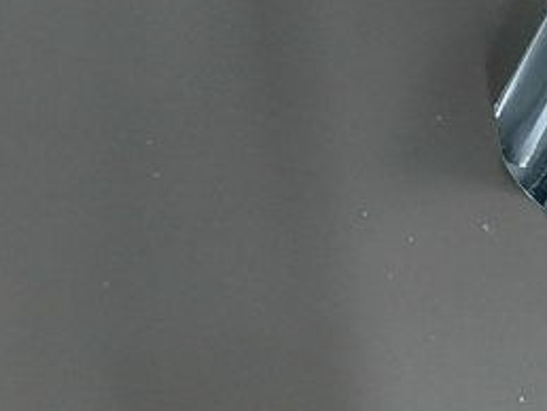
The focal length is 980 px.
Query: How far apart are the surface at 54,168 and the surface at 490,56 in real space, point to point? Answer in inches. Use a full sentence.
Result: The surface at 54,168 and the surface at 490,56 are 6.6 inches apart.
Query: Next, the distance between the surface at 363,49 and the surface at 501,153. Answer in inches. Use a full sentence.
Result: The distance separating the surface at 363,49 and the surface at 501,153 is roughly 2.5 inches.
Query: Can you measure the surface at 355,371 to the surface at 191,159? Answer in inches. Use a full sentence.
Result: Taking depth into account, the surface at 355,371 and the surface at 191,159 are 3.9 inches apart.
Query: Say the depth of the surface at 73,172. Answer in inches. Use a full sentence.
Result: The picture puts the surface at 73,172 at a depth of 14.9 inches.
Query: Where along the depth axis is the surface at 54,168, counting from the camera? Answer in inches. Use a full sentence.
Result: The z-distance from the camera to the surface at 54,168 is 15.0 inches.
